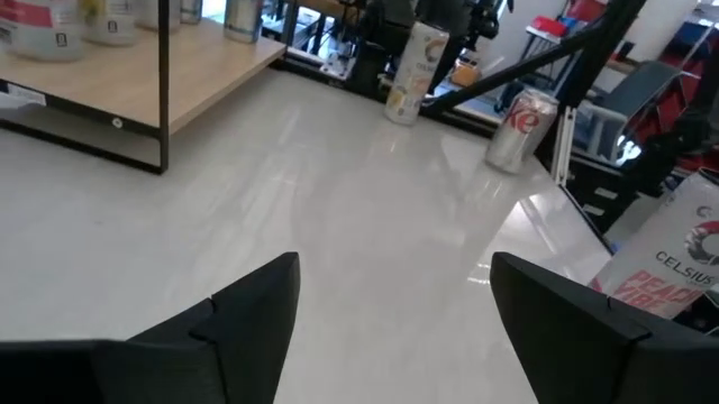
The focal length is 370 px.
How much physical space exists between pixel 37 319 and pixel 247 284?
188 mm

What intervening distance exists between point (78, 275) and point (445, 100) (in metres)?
0.59

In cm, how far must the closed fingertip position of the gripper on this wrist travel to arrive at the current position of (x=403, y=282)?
20.5

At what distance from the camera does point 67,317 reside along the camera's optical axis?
197 millimetres

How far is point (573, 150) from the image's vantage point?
69.3cm

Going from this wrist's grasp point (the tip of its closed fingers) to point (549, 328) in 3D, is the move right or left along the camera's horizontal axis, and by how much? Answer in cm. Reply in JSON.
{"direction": "right", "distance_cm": 3.1}

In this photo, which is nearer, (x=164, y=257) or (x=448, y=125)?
(x=164, y=257)

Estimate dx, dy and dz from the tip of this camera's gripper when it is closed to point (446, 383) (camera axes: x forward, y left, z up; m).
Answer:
(0.130, -0.045, -0.098)

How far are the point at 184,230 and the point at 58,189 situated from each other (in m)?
0.10

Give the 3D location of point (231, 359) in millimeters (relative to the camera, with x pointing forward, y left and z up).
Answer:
(64, 23, -27)

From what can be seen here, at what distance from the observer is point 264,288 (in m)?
0.08

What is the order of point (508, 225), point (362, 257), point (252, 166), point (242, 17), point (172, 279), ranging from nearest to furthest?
point (172, 279) < point (362, 257) < point (252, 166) < point (508, 225) < point (242, 17)

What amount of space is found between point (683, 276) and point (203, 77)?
1.537 feet

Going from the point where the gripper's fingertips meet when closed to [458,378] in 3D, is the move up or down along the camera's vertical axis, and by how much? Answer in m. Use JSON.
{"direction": "down", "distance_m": 0.098}

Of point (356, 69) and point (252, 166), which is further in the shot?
point (356, 69)

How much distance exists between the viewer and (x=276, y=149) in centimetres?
42.4

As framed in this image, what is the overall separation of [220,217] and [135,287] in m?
0.09

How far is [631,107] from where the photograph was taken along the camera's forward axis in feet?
4.90

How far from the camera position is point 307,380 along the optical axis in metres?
0.21

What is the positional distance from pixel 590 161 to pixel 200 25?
73.2 centimetres

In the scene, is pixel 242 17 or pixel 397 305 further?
pixel 242 17

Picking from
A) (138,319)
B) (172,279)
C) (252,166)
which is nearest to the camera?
(138,319)

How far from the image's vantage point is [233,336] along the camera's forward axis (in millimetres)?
64

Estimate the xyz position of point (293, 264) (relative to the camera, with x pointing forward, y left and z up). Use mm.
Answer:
(98, 19, -16)

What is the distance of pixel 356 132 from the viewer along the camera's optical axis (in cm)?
53.9

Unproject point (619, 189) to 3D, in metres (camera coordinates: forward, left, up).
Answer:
(0.709, -0.505, 0.034)

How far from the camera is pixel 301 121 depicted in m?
0.51
